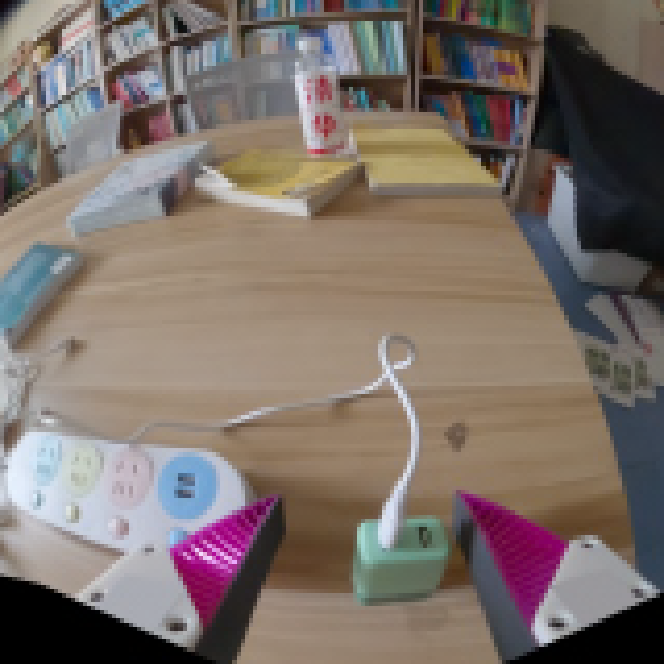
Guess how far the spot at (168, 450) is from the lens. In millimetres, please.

200 millimetres

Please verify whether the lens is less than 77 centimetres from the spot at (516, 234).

yes

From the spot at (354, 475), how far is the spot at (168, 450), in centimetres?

11.9 centimetres

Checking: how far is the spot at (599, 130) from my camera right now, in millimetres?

1018 millimetres

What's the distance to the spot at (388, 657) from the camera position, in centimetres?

13.5 centimetres

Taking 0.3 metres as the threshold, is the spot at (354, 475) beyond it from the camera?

no

